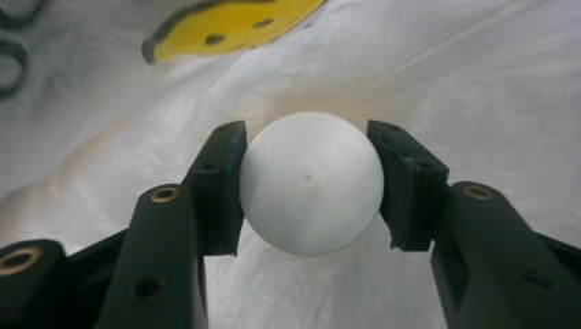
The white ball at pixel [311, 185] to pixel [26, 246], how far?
7.0 cm

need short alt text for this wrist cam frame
A black two-finger gripper holds a round white object above a crinkled, pale plastic-like sheet.

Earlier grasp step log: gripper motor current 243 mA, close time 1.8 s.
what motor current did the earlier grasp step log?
The earlier grasp step logged a gripper motor current of 243 mA.

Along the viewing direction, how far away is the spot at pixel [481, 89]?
18.7 cm

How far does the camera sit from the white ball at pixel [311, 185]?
9.1 cm

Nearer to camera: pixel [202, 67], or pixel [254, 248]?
pixel [254, 248]

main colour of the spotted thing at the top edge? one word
Yellow

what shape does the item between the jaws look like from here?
Round, like a circle

